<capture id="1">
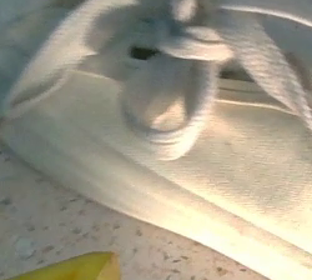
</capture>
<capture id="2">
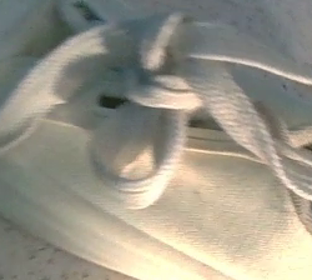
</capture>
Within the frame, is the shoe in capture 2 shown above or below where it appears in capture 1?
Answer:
below
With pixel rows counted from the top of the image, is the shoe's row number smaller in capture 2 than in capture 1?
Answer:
no
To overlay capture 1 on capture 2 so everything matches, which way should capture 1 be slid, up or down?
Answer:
down
